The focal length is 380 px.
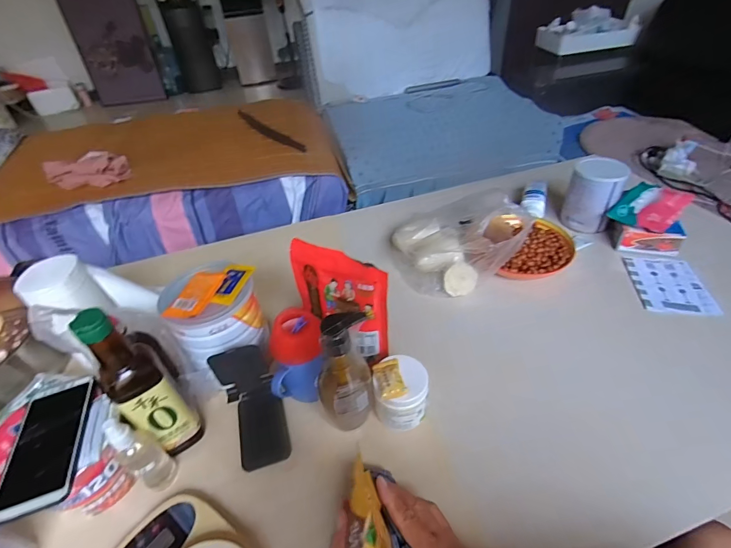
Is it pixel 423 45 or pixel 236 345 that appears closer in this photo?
pixel 236 345

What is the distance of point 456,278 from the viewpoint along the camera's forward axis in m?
0.701

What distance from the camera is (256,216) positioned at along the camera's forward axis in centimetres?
132.2

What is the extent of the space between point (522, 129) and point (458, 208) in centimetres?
99.8

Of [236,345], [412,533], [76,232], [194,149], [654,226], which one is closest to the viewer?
[412,533]

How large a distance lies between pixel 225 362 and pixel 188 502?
0.565 ft

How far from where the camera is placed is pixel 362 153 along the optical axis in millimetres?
1392

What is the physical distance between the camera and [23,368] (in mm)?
603

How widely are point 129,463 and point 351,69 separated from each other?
1.800 m

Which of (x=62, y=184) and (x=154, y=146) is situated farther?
(x=154, y=146)

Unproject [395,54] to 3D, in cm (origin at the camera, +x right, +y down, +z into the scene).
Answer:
(14.1, -103.4, 180.8)

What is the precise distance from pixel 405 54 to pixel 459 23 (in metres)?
0.306

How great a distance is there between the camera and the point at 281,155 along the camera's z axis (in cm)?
143.9

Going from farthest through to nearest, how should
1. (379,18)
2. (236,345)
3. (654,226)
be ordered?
1. (379,18)
2. (654,226)
3. (236,345)

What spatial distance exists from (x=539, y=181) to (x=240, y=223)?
0.943m

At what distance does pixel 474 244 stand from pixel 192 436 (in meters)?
0.509

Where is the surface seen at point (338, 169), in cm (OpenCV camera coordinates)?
(-9.8, -38.3, 140.1)

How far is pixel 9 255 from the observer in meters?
1.188

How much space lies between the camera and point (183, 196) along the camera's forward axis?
49.97 inches

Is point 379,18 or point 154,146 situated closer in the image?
point 154,146

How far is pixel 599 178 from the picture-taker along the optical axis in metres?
0.776

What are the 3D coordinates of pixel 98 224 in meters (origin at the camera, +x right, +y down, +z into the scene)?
(-0.852, -0.157, 1.225)

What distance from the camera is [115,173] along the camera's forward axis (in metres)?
1.316
